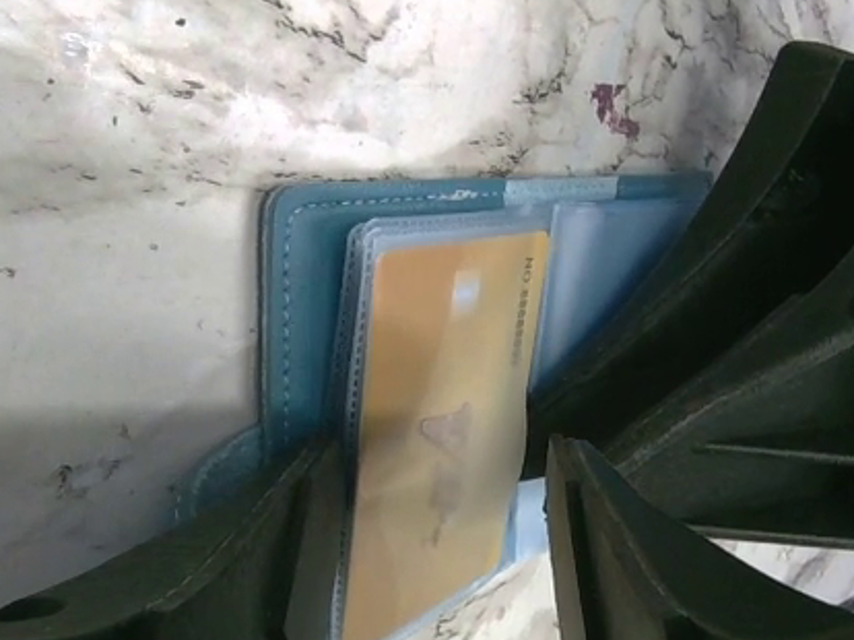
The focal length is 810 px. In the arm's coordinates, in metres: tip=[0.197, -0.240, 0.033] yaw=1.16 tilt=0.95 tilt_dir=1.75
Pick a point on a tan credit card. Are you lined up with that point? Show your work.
Tan credit card: at (452, 335)
Spot straight below the gripper: (389, 433)
Offset right in the picture: about 0.017 m
Offset up in the picture: about 0.016 m
Picture right, in the arm's axes = (cos(yaw), sin(yaw)) = (cos(1.16), sin(1.16)) = (0.399, 0.917)
Picture up, in the arm's axes = (-sin(yaw), cos(yaw)) = (-0.917, 0.399)
Move = offset right * picture right + offset up * picture up = 0.017 * (0.399, 0.917) + 0.016 * (-0.917, 0.399) = (-0.008, 0.022) m
Target = tip + move = (0.197, -0.240) + (-0.008, 0.022) = (0.189, -0.218) m
Distance to move = sqrt((-0.008)^2 + 0.022^2) = 0.023 m
Lined up (within 0.02 m)? 0.023 >= 0.02, so no
